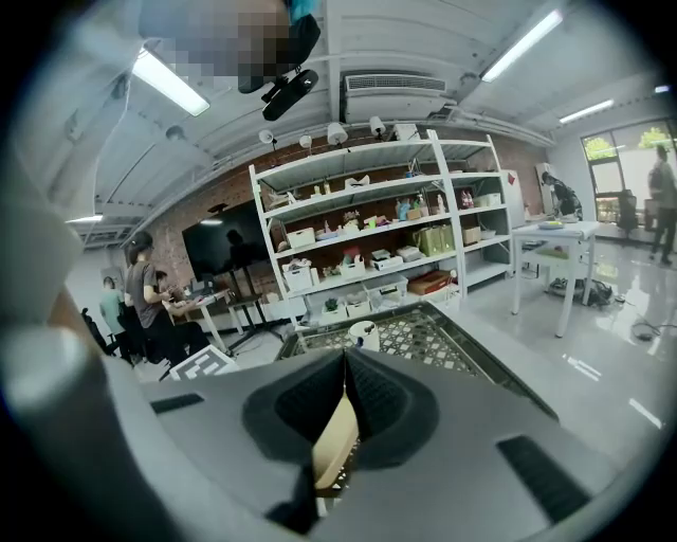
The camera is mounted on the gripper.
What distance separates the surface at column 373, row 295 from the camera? 154.0 cm
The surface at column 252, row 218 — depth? 158.6 cm
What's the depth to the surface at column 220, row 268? 165.8 cm
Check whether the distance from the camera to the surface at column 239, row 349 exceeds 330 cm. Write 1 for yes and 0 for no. 0
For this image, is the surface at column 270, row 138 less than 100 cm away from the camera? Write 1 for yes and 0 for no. 0
